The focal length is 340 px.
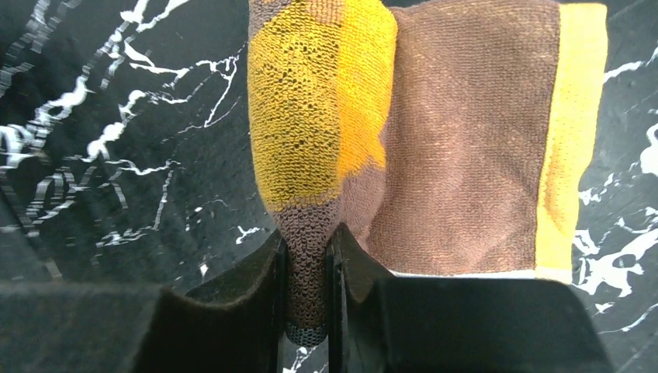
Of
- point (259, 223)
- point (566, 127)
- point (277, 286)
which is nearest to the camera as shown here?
point (277, 286)

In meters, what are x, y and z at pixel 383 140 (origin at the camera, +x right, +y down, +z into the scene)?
(0.023, -0.021, 0.142)

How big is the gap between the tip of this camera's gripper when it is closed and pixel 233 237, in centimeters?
5.9

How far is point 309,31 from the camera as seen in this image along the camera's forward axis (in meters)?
0.114

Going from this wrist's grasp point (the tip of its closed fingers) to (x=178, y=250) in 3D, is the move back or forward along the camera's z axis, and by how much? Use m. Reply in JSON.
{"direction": "forward", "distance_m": 0.045}

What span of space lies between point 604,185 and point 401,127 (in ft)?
0.309

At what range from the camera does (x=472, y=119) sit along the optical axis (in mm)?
137

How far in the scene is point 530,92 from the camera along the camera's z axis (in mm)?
130

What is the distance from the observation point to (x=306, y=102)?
0.113 metres

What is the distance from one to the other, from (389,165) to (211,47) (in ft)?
0.380

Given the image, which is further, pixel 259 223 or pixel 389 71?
pixel 259 223

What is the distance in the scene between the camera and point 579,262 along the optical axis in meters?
0.152

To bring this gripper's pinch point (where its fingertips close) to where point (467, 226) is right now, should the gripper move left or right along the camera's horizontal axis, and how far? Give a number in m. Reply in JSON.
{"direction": "right", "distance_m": 0.067}

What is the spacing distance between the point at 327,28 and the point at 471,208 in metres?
0.091

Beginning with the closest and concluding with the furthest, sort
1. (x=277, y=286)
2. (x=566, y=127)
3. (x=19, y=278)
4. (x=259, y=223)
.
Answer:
1. (x=277, y=286)
2. (x=566, y=127)
3. (x=259, y=223)
4. (x=19, y=278)

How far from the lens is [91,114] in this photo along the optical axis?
0.199m

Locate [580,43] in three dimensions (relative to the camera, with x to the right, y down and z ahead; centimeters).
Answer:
(9.1, -5.3, 12.1)

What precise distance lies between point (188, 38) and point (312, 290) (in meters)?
0.153

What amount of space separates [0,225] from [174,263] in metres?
0.133

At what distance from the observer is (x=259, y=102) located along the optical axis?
0.118 meters

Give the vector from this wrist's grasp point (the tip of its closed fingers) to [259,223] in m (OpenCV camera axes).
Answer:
(-0.030, 0.001, 0.033)

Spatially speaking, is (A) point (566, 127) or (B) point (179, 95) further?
(B) point (179, 95)

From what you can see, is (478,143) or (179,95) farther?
(179,95)

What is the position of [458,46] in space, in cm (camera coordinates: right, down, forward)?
(5.2, -5.8, 13.4)

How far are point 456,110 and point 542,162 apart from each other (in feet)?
0.132

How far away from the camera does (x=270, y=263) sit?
95 millimetres

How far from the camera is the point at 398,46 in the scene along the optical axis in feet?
0.467
